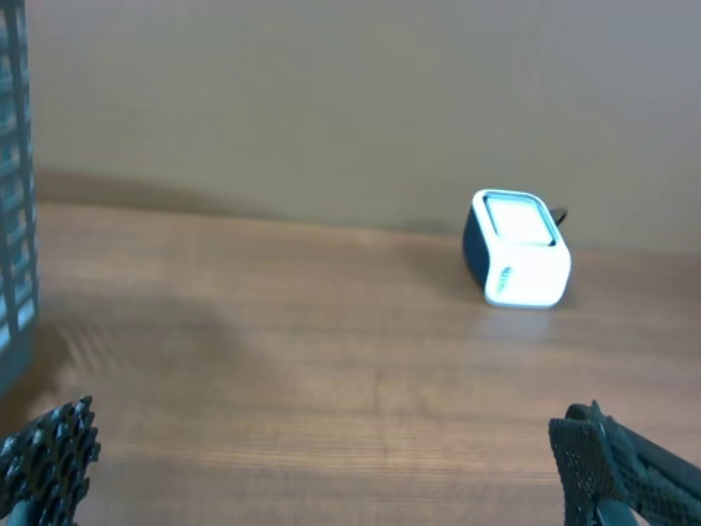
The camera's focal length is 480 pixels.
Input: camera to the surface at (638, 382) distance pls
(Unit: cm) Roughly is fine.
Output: 44 centimeters.
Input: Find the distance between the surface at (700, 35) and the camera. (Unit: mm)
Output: 570 millimeters.
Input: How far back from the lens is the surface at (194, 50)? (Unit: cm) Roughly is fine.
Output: 53 centimeters.
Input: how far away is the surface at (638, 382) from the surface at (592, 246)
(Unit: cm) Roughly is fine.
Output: 30 centimeters.
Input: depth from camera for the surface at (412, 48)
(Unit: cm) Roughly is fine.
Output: 55 centimeters.
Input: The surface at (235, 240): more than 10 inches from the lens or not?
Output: Yes.
